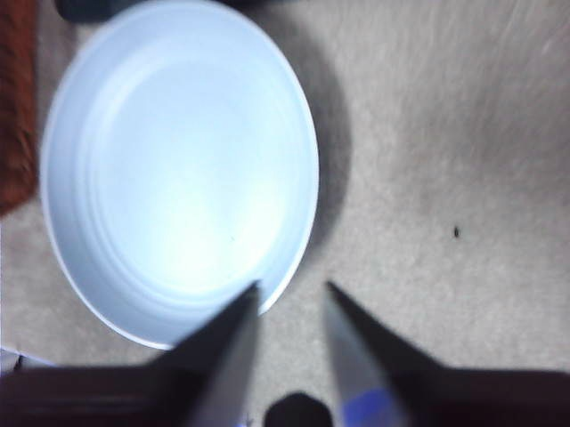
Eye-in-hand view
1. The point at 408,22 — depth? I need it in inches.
around 7.8 in
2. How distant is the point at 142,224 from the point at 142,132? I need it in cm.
around 6.1 cm
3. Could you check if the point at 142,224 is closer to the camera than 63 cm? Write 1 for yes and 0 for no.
1
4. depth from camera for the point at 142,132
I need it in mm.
around 268 mm
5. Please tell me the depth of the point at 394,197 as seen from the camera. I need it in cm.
around 20.3 cm
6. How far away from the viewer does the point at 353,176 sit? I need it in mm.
around 211 mm
